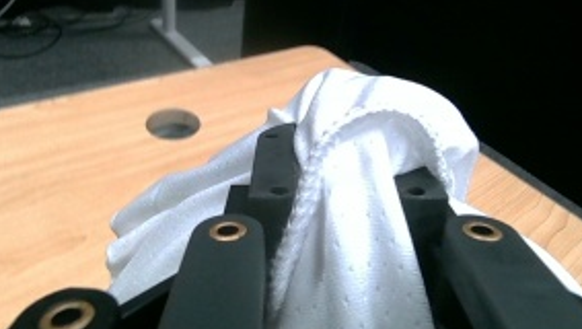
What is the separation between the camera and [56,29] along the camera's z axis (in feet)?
5.86

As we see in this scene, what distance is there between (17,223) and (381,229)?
302 mm

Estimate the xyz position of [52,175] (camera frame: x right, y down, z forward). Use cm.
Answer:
(-18.3, 0.9, 34.0)

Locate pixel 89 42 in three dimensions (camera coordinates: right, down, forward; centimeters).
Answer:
(-81.1, -49.3, 175.5)

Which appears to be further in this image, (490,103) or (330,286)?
(490,103)

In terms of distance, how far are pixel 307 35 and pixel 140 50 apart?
767 mm

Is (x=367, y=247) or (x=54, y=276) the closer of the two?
(x=367, y=247)

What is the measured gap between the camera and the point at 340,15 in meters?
1.39

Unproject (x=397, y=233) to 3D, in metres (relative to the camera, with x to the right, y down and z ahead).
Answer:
(0.018, 0.012, 0.077)

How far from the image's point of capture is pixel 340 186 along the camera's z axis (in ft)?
0.28

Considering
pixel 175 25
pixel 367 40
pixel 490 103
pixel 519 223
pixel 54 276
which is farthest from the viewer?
pixel 175 25

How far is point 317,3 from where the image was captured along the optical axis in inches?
52.90

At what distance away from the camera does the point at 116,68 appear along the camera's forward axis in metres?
1.64

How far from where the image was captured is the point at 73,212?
0.32 m

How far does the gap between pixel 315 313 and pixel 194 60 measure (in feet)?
5.82

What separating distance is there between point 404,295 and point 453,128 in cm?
4.5

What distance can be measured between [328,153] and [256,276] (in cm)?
3.4

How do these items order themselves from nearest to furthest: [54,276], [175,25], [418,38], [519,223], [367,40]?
[54,276], [519,223], [418,38], [367,40], [175,25]

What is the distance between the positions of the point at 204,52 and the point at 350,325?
1873mm

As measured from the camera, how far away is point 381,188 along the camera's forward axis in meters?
0.08

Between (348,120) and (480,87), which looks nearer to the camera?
(348,120)

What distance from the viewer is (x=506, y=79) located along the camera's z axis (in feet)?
3.52

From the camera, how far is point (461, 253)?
0.230 ft
